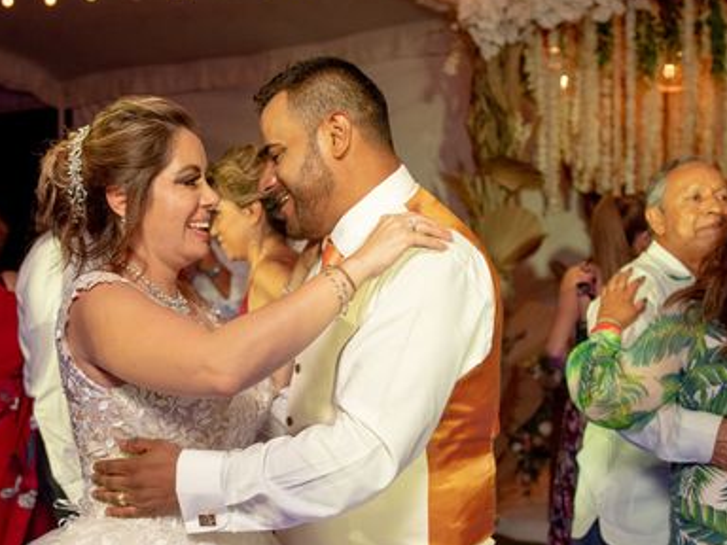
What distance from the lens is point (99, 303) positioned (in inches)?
70.2

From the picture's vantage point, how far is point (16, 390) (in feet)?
11.6

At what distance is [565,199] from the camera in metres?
6.53

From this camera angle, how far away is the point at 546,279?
6.68 m

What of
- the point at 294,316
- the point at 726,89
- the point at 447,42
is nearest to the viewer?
the point at 294,316

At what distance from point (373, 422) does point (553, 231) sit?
510cm

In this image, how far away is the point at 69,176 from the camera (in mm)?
1988

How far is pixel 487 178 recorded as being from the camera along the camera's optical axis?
610 centimetres

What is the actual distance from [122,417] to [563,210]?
5032 mm

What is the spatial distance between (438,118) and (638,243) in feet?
10.6

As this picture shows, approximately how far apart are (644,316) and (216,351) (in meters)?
1.43

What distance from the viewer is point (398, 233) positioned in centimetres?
172

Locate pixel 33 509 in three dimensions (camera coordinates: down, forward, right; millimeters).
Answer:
(770, 3538, -1072)

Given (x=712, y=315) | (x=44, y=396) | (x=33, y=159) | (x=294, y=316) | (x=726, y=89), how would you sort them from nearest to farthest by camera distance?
(x=294, y=316) → (x=712, y=315) → (x=44, y=396) → (x=726, y=89) → (x=33, y=159)

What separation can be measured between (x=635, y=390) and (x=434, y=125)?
451 cm

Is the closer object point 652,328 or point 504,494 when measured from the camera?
point 652,328

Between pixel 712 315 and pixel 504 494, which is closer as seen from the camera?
pixel 712 315

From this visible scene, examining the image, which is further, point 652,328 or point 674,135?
point 674,135

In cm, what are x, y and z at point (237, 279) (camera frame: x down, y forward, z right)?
(3, 454, -51)

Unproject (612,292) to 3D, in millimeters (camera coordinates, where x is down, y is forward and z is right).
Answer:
(49, 2696, 587)

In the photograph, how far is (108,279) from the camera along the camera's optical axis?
1820 mm

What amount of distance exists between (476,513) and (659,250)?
4.21 ft

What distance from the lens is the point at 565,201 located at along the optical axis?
21.5 feet
